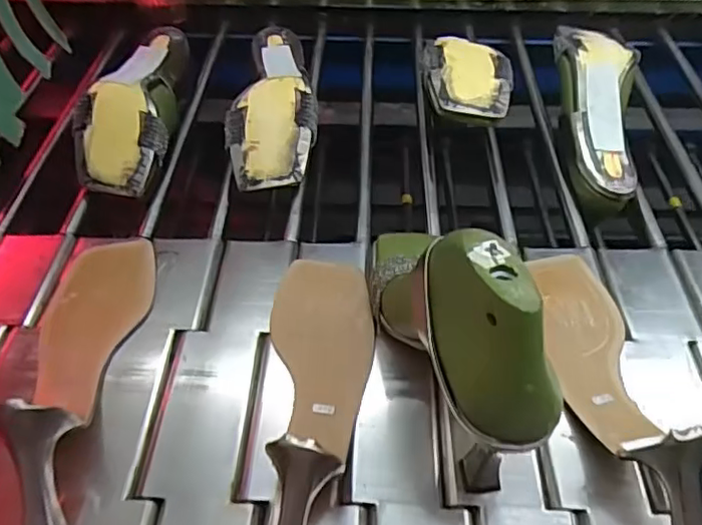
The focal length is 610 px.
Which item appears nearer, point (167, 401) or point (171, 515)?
point (171, 515)

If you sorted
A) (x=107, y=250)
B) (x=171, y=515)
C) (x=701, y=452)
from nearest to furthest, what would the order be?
(x=701, y=452) < (x=171, y=515) < (x=107, y=250)

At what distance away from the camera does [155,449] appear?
1.293 ft

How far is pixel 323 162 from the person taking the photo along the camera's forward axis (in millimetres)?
918

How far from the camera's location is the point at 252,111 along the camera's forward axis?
0.56 meters

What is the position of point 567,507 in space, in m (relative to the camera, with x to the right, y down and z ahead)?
(0.132, 0.150, 0.370)

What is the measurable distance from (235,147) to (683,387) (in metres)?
0.41

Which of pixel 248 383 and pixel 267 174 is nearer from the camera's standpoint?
pixel 248 383

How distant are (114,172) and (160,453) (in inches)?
10.48

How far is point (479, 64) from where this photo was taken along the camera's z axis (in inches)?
22.67

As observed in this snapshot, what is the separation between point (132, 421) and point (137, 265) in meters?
0.14

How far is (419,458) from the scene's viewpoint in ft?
1.29

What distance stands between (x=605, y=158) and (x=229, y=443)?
409 mm

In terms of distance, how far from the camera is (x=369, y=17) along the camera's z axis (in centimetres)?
81.5

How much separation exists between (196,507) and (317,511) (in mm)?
74

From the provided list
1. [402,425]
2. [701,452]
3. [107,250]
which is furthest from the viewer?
[107,250]

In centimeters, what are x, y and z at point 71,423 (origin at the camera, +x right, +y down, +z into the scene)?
(-16.7, 9.6, 36.3)

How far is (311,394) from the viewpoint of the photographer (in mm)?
415

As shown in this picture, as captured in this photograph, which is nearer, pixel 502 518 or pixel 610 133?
pixel 502 518

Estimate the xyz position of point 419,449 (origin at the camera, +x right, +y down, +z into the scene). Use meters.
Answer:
(0.045, 0.122, 0.396)

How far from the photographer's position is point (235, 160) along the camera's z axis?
1.807 feet

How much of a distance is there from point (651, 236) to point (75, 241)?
498 millimetres

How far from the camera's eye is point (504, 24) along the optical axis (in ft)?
2.61
